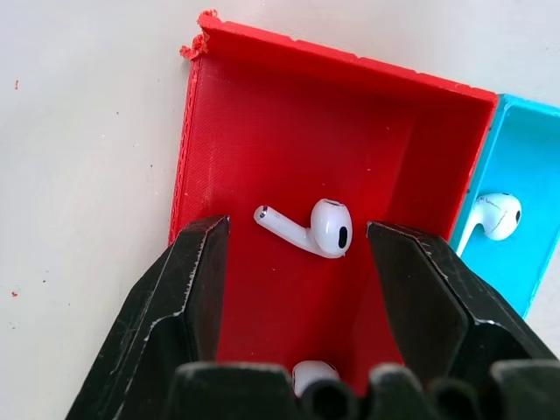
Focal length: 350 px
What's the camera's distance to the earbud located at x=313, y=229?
111 millimetres.

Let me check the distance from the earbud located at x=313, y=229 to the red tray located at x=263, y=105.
42 millimetres.

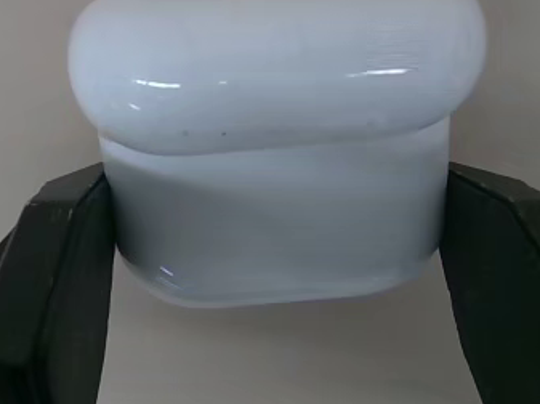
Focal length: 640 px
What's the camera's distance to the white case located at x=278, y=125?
77 millimetres.

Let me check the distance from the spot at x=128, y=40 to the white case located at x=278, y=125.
21 millimetres.

